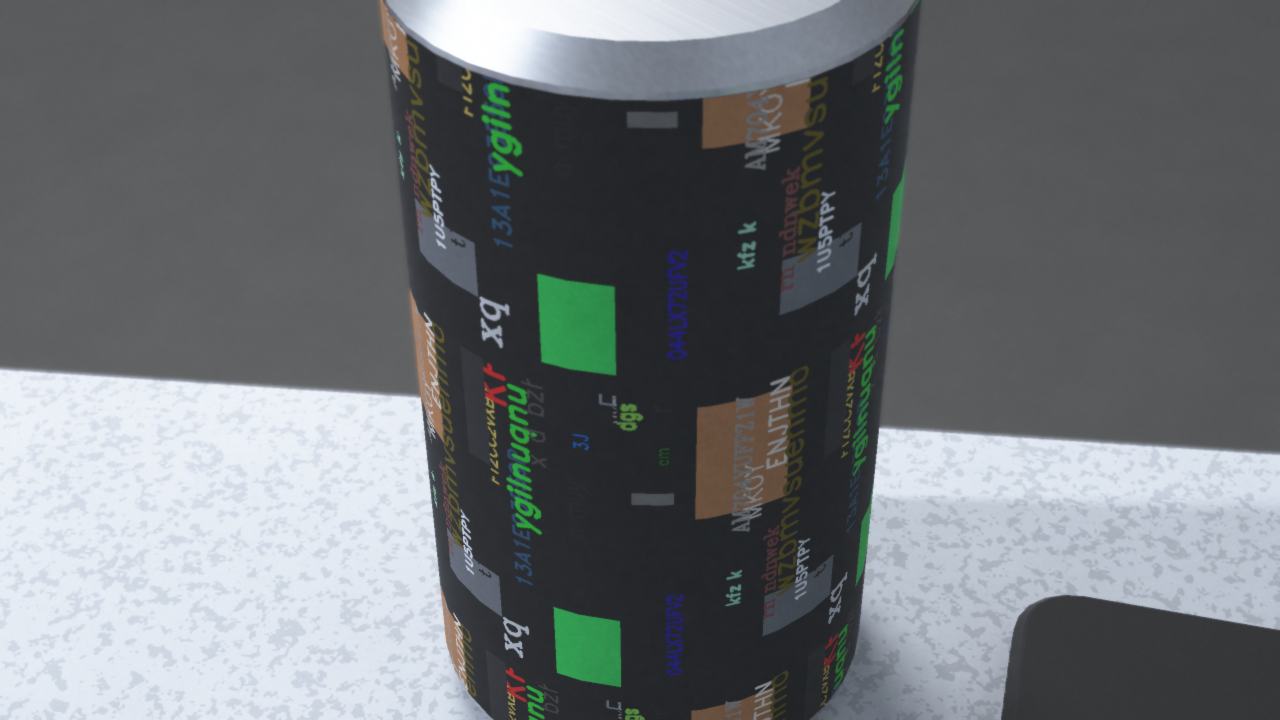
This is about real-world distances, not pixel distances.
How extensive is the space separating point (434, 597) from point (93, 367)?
1101mm

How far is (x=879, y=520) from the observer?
1.030ft

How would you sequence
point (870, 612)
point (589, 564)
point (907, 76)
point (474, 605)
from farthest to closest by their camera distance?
1. point (870, 612)
2. point (474, 605)
3. point (589, 564)
4. point (907, 76)

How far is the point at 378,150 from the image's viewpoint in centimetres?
157.3

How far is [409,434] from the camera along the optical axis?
332mm

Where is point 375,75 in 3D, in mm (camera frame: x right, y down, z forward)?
(-244, -263, 1677)

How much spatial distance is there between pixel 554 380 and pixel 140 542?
0.391 feet

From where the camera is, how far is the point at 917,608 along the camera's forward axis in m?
0.30

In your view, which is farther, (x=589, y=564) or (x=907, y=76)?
(x=589, y=564)

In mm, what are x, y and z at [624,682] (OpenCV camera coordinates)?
(-2, 45, 253)

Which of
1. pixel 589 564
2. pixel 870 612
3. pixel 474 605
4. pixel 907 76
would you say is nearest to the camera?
pixel 907 76

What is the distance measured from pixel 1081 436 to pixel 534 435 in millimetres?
1090

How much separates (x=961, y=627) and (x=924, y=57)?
4.782 ft

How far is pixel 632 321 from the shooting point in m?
0.21

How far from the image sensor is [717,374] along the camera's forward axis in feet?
0.72

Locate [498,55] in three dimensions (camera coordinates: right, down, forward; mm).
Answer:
(-16, -33, 199)

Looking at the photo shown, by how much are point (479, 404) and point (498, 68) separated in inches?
2.01

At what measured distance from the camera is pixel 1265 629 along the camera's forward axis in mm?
282

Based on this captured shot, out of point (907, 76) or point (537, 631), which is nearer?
point (907, 76)

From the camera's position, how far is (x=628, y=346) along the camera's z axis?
216 millimetres

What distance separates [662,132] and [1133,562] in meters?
0.15

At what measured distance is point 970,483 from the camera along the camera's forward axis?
0.32 metres
